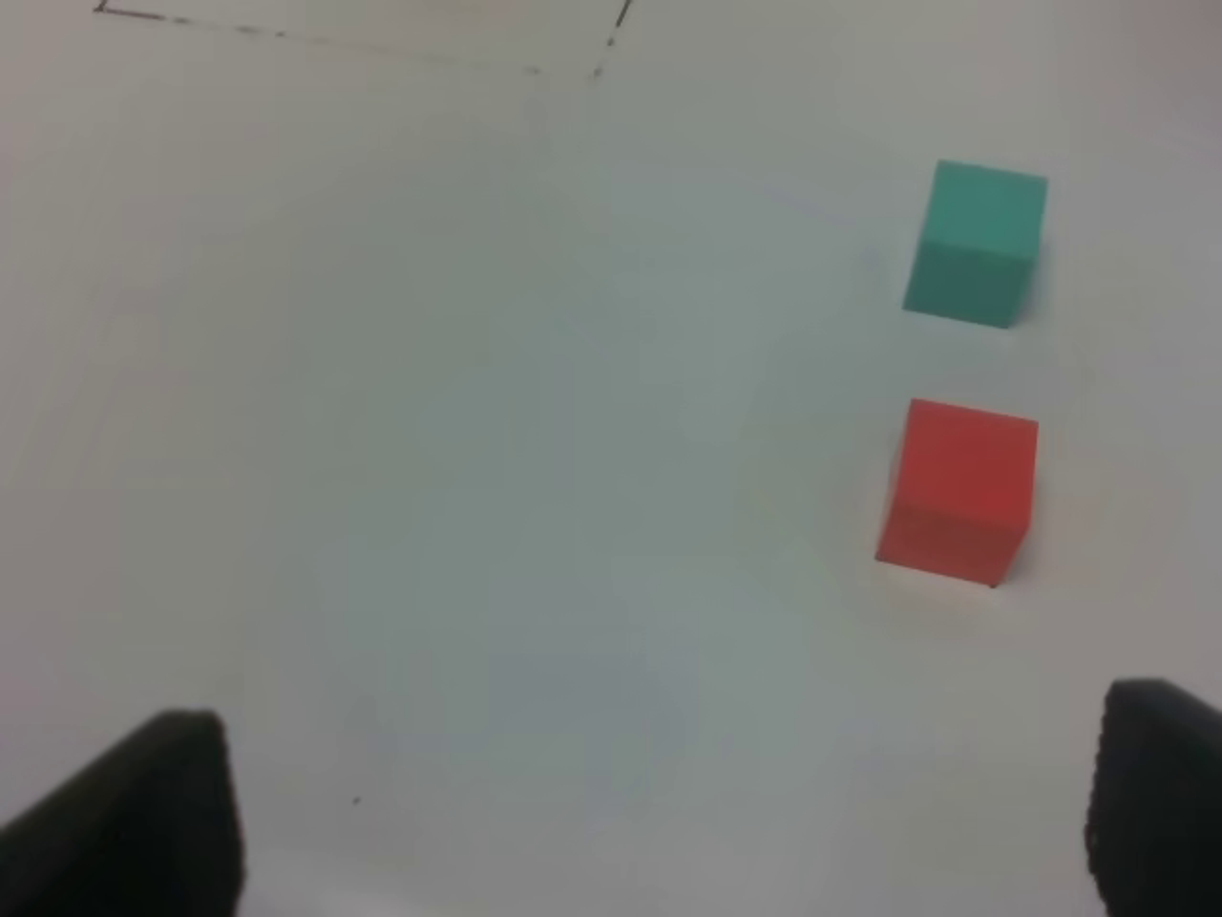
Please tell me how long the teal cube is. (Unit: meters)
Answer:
0.055 metres
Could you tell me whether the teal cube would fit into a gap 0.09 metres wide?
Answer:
yes
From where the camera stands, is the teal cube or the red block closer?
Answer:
the red block
